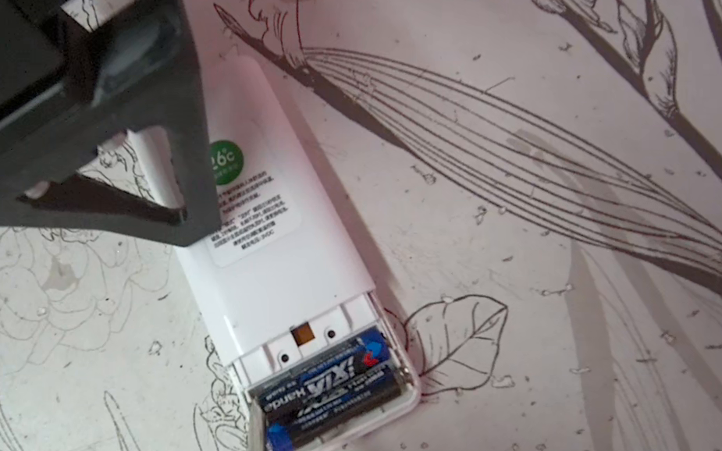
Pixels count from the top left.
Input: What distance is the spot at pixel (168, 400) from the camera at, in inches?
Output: 6.5 inches
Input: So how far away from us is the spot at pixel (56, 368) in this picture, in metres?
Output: 0.166 metres
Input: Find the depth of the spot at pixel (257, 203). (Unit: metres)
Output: 0.171 metres
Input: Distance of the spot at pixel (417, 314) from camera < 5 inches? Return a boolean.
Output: false
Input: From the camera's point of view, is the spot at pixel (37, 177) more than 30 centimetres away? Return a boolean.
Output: false
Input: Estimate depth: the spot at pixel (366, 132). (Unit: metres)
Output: 0.202 metres
